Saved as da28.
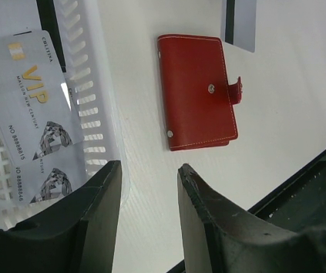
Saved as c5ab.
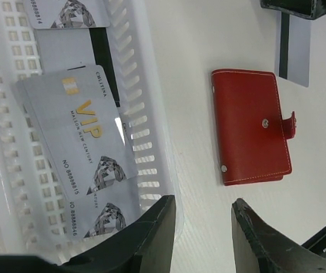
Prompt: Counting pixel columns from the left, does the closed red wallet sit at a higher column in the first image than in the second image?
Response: no

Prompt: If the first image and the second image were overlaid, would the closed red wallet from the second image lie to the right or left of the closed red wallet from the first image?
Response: right

